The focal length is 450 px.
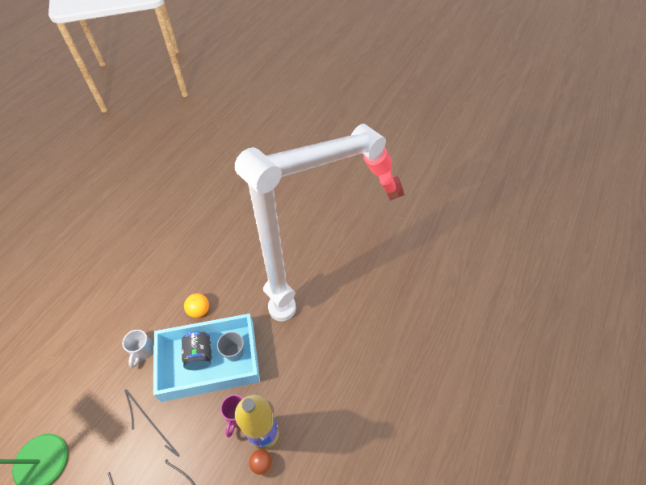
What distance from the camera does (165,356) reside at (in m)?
1.423

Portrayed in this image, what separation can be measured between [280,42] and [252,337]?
5.665ft

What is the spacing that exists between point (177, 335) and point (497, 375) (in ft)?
3.328

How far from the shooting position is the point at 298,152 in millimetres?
1026

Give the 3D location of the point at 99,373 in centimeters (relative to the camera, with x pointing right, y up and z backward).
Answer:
(-70.0, -41.1, -139.5)

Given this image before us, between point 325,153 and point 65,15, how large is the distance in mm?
1365

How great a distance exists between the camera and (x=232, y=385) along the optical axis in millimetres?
1355

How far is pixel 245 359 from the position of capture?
4.643 ft

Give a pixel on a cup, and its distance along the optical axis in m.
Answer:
(231,346), 1.436 m

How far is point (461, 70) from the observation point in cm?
226.4

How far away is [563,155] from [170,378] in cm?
178.7

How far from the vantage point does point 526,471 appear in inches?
48.48

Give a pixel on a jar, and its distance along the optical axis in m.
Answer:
(196,351), 1.340 m

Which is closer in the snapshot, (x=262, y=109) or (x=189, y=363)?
(x=189, y=363)

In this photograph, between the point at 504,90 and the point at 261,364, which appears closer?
the point at 261,364

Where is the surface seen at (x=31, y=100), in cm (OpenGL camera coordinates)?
(-140.9, 68.6, -215.5)

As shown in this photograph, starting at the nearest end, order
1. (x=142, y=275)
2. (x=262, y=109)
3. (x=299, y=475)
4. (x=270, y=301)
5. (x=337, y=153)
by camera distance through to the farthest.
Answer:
(x=337, y=153), (x=299, y=475), (x=270, y=301), (x=142, y=275), (x=262, y=109)

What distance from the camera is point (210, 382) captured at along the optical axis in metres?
1.302

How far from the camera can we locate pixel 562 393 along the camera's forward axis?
135.1cm

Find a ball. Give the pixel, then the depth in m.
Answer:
(260, 461), 1.194 m

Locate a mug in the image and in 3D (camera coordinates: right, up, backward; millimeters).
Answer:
[136, 343], at (-607, -329, -1446)
